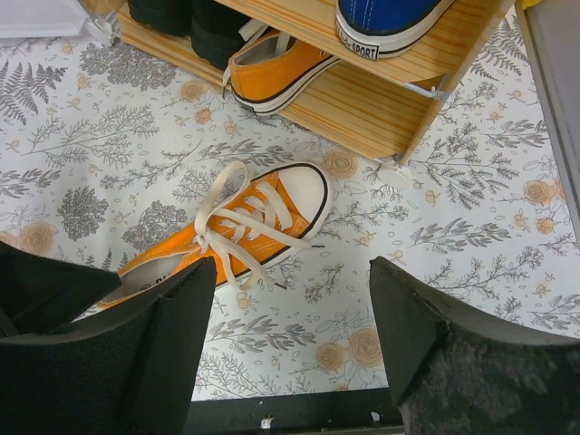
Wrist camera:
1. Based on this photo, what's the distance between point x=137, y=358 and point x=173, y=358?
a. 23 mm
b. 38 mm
a. 23 mm
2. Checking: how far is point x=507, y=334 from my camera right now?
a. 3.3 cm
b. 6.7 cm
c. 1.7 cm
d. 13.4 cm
b. 6.7 cm
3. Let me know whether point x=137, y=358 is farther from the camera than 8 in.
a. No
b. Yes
a. No
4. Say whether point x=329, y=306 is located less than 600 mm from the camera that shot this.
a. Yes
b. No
a. Yes
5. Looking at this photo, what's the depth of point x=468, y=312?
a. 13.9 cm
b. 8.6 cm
b. 8.6 cm
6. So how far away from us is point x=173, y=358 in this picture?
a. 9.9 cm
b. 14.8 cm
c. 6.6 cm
a. 9.9 cm
